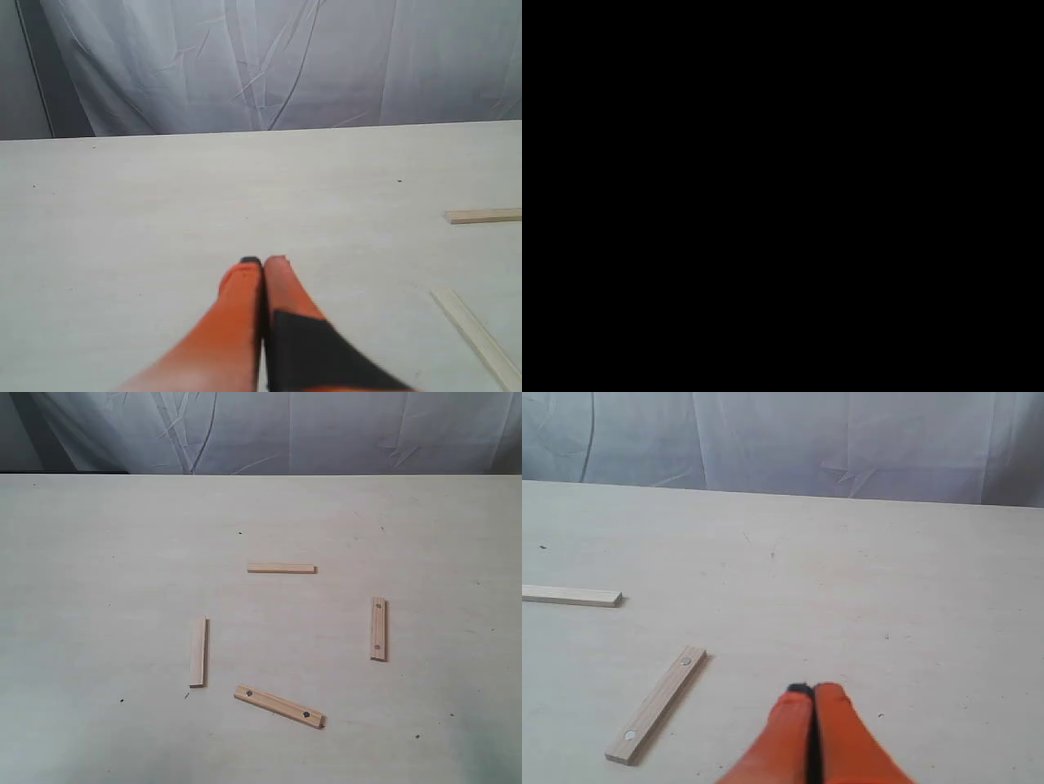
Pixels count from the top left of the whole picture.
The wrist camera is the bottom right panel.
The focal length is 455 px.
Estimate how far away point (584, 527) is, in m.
0.58
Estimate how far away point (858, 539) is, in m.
0.57
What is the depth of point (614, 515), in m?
0.61
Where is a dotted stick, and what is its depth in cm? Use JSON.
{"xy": [657, 704], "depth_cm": 34.2}
